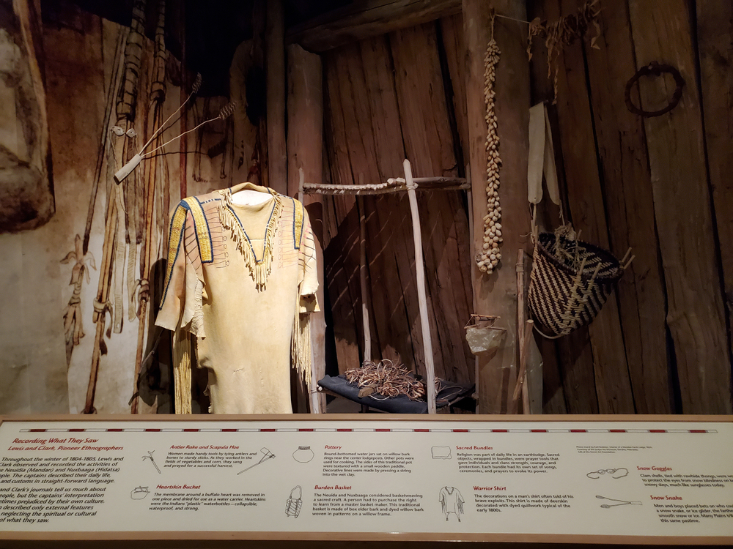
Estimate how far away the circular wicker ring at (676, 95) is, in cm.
165.5
